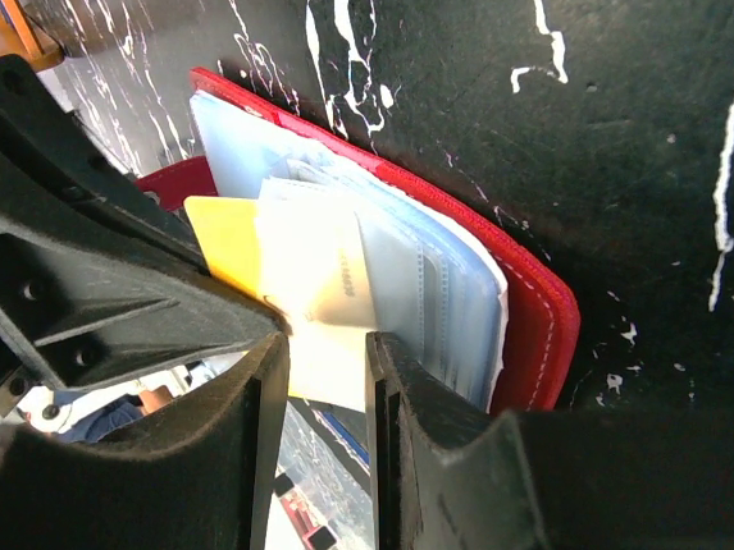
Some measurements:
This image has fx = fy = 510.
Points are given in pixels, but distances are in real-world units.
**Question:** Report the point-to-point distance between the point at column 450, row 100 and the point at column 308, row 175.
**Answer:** 5.8 cm

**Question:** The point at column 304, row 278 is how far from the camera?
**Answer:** 14.8 cm

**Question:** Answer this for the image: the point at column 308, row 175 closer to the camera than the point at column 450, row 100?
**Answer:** no

